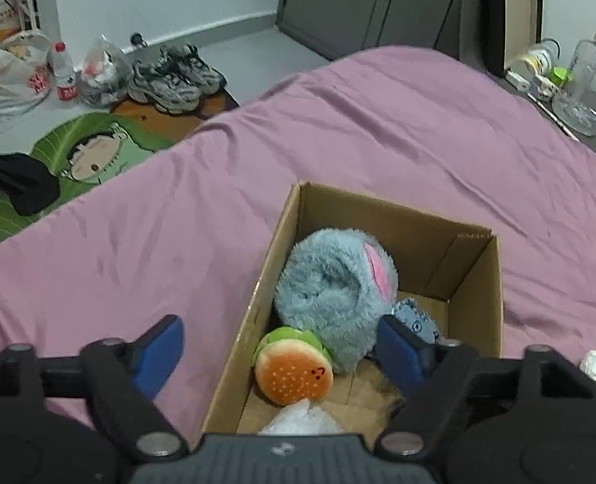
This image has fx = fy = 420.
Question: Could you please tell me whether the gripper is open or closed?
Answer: It is open

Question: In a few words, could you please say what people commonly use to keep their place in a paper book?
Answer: A bookmark

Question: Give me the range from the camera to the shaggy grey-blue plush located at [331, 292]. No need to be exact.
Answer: 27 centimeters

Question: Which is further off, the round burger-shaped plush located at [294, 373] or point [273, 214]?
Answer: point [273, 214]

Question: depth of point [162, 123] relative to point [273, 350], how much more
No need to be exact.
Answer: 82 centimeters

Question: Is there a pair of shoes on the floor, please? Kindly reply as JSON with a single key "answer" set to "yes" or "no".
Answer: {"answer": "yes"}

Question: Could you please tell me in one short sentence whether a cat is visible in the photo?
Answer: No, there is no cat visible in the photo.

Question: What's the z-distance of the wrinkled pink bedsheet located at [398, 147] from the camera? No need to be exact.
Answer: 46 centimeters

